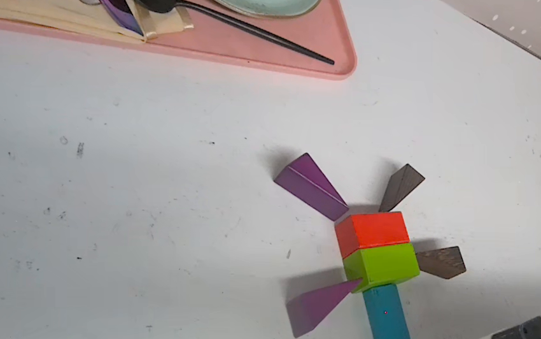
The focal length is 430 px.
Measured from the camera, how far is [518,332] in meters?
0.224

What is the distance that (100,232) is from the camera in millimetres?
318

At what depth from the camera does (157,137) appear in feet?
1.192

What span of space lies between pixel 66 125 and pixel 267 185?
0.465 ft

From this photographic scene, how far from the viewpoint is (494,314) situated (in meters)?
0.419

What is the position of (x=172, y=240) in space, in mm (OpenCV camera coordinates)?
(-64, 48, 332)

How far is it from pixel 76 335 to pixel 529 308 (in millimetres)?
448

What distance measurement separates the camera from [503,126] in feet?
1.910

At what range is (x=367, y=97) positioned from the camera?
0.483m

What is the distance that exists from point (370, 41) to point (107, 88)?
303mm

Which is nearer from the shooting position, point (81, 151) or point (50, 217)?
point (50, 217)

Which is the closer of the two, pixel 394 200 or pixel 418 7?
pixel 394 200

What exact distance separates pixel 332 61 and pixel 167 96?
0.180 metres

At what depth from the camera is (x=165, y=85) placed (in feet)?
1.271

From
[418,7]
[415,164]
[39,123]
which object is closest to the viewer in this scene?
[39,123]

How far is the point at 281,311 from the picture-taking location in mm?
335

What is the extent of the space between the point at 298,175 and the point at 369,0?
30.9 centimetres

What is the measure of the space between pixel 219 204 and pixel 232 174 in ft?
0.091

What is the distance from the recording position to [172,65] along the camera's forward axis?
0.398 metres

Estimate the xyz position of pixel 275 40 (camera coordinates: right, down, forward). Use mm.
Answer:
(11, -117, 451)

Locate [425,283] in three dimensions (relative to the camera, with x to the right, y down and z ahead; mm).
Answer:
(155, 107, 402)

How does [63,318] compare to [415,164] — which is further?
[415,164]

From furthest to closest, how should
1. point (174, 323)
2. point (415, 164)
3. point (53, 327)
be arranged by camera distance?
point (415, 164) → point (174, 323) → point (53, 327)
